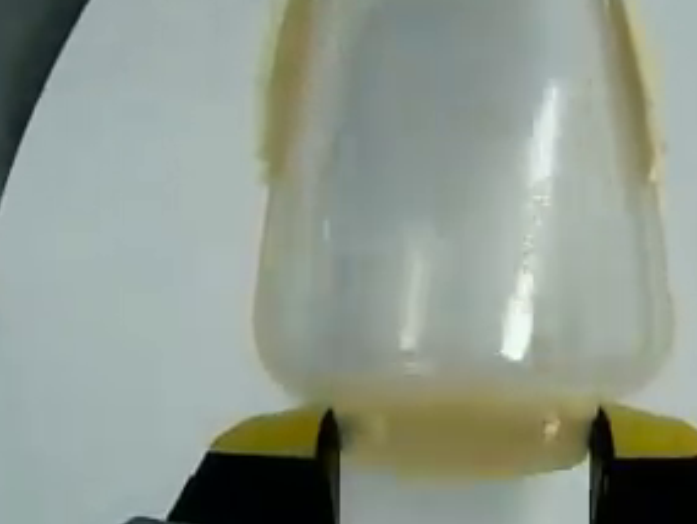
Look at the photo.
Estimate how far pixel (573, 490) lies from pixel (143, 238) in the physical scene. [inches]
9.7
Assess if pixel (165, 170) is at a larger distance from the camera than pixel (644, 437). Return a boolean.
true
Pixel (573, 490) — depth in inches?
8.5
